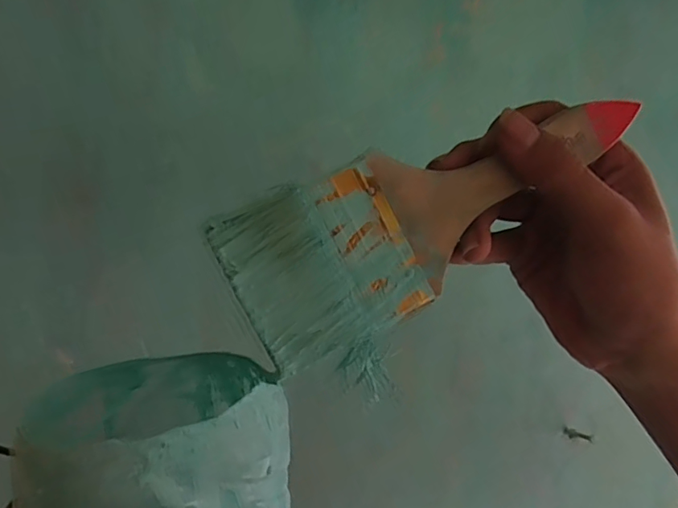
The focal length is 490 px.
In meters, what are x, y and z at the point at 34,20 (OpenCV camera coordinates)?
(-0.196, -0.150, 0.318)

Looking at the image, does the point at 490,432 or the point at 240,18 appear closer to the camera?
the point at 240,18

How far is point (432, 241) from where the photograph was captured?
0.20 meters

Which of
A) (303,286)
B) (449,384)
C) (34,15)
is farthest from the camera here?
(449,384)

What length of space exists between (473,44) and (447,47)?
0.02 metres

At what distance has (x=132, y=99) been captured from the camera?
0.34 metres

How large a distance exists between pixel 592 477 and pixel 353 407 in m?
0.23

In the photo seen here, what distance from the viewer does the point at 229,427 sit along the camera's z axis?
0.16 metres

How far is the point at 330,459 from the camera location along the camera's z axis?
42.7 centimetres

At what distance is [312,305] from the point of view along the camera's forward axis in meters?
0.20

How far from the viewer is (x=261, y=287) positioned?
0.637 feet

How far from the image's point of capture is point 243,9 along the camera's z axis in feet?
1.12

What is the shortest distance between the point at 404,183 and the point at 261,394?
0.10 meters

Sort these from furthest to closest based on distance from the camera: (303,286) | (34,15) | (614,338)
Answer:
(34,15) → (614,338) → (303,286)

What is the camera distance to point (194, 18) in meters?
0.33

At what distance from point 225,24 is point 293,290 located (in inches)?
9.16

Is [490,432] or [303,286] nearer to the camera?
[303,286]

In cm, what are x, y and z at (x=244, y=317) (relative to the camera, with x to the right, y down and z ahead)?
(-3.7, 2.5, 19.3)

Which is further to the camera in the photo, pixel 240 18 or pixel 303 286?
pixel 240 18

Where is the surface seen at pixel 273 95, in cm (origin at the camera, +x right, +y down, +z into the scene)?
(-4.7, -11.4, 35.4)

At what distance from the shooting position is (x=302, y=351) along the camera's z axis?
0.20m

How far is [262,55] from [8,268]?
0.23 metres

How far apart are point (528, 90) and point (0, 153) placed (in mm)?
381
